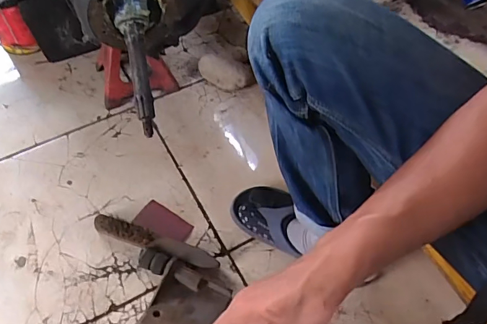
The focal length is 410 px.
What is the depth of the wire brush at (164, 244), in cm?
72.2
